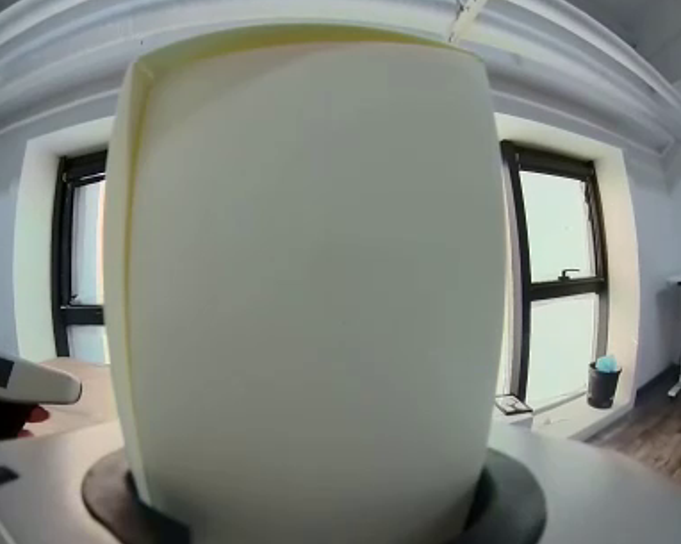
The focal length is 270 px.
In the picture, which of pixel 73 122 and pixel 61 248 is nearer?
pixel 73 122

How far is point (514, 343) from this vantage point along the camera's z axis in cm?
143.8

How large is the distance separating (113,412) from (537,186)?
2320mm

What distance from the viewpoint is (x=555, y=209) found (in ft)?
5.221

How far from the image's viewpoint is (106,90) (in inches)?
32.37

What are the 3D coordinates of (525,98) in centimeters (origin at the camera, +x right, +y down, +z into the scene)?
(105.7, -94.8, 122.1)

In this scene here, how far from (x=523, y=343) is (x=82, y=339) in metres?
2.481

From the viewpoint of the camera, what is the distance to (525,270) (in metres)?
1.440

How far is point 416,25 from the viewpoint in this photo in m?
0.859

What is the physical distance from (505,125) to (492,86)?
0.222m

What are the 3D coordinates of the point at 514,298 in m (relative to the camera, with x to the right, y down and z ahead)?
(1.012, 0.157, 1.454)

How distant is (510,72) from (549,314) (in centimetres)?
145.4

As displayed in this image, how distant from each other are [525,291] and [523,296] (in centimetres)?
3.4

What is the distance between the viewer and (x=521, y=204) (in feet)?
4.787

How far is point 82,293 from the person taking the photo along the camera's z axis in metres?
1.090

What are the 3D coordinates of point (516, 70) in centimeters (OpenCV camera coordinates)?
(97.7, -106.5, 113.3)

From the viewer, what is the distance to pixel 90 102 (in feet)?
2.664

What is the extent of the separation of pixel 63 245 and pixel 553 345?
3013mm

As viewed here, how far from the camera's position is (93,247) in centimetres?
110.5
